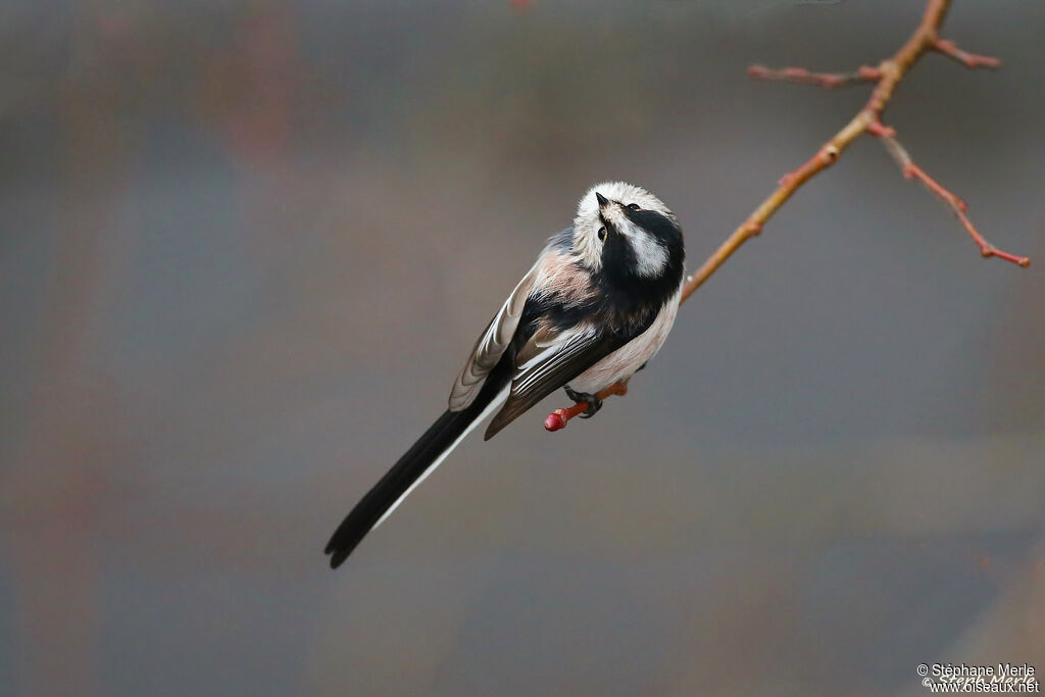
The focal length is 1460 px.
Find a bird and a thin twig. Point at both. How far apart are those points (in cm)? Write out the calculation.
Bird: pixel (554, 336), depth ~ 40.5 cm
Thin twig: pixel (944, 197), depth ~ 38.0 cm
Difference in the image plane ~ 10.7 cm
Depth difference = 40.5 - 38.0 = 2.5 cm
Straight-line distance = sqrt(difference in the image plane**2 + depth difference**2) = sqrt(10.7**2 + 2.5**2) = 11.0 cm
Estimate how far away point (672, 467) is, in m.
0.523
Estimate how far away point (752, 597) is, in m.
0.534
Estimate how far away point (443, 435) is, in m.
0.408
